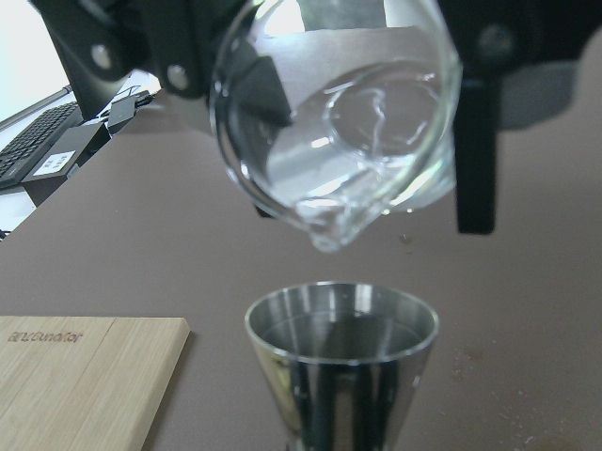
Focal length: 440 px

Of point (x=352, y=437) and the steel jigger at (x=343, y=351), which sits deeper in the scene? steel jigger at (x=343, y=351)
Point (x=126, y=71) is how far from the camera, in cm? 10.8
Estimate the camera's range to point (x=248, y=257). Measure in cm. 44.0
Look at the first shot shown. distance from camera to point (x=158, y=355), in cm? 33.6
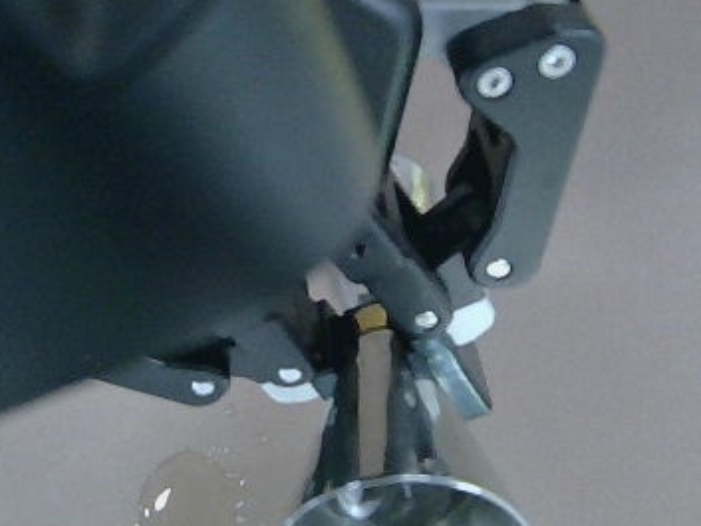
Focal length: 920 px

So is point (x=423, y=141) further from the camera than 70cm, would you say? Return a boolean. False
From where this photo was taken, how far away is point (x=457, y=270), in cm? 17.8
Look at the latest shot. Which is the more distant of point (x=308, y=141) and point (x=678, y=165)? point (x=678, y=165)
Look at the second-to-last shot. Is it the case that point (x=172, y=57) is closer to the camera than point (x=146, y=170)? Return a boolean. True
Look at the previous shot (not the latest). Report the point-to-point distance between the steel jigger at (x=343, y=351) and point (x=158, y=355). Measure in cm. 25.2
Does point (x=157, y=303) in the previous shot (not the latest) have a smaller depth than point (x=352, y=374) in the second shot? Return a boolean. False
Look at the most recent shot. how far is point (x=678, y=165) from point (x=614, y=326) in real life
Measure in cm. 6.4
